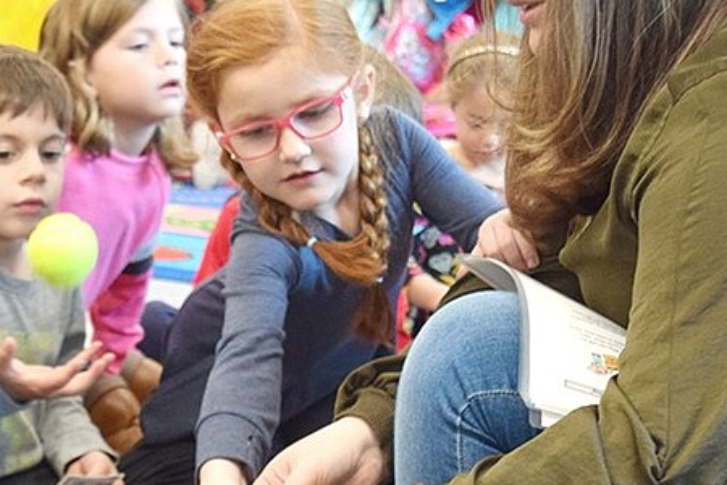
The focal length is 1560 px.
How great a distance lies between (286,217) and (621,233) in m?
0.71

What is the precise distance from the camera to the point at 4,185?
199 centimetres

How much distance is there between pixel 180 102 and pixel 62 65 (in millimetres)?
217

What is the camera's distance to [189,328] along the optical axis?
1997mm

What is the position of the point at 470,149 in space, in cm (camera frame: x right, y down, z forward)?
(18, -16, 279)

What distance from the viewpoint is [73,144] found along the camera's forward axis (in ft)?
7.90

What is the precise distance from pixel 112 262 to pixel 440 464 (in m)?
1.25

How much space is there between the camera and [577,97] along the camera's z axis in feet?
3.81

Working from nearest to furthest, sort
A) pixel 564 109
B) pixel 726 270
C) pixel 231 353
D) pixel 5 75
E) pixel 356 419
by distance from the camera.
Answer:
1. pixel 726 270
2. pixel 564 109
3. pixel 356 419
4. pixel 231 353
5. pixel 5 75

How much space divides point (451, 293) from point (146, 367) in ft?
3.67

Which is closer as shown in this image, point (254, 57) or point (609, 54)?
point (609, 54)

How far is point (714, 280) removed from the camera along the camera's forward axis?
3.25ft

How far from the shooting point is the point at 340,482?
4.45 feet

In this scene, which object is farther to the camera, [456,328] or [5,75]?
[5,75]

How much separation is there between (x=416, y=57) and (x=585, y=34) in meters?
4.97

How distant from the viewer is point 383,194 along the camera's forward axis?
74.1 inches

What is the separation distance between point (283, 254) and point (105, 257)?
0.62 m

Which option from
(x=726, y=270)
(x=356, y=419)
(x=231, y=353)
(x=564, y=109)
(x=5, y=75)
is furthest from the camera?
(x=5, y=75)

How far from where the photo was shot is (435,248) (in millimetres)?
2489

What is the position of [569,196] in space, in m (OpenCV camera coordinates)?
(0.16, -0.03, 1.26)

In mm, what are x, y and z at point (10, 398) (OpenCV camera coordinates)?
(-419, 184, 1826)

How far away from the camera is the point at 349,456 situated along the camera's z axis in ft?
4.47

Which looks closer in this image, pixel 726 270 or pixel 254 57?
pixel 726 270
